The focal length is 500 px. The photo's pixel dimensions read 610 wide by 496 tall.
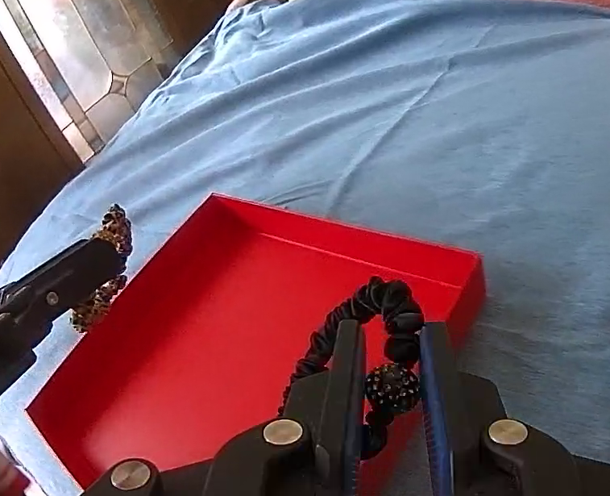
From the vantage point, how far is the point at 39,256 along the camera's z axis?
521 mm

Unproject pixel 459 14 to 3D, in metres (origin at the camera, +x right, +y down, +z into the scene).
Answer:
(0.184, -0.287, 0.537)

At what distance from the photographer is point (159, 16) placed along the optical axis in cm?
106.7

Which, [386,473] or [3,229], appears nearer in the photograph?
[386,473]

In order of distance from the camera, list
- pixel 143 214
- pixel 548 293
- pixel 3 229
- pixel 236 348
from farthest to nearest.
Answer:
1. pixel 3 229
2. pixel 143 214
3. pixel 236 348
4. pixel 548 293

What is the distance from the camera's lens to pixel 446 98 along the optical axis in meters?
0.445

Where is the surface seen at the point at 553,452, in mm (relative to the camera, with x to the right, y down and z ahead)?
(40, 35, 70)

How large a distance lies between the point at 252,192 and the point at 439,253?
219mm

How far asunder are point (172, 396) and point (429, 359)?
0.252 m

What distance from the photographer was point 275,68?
0.604 metres

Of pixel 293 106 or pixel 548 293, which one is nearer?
pixel 548 293

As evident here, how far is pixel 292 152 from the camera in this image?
471 millimetres

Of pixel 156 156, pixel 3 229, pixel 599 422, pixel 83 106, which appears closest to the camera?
pixel 599 422

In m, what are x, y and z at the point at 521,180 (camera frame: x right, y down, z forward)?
(0.159, -0.049, 0.337)

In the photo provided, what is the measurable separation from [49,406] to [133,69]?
935 mm

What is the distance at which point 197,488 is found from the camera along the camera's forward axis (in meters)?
0.076

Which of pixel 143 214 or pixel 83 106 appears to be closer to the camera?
pixel 143 214

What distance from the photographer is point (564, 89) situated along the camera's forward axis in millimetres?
393

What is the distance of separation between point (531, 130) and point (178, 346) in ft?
1.070

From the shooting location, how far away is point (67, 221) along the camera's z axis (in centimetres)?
54.2

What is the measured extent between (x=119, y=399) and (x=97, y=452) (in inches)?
1.69

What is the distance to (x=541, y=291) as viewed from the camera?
0.269 meters

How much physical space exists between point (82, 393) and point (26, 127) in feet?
2.547
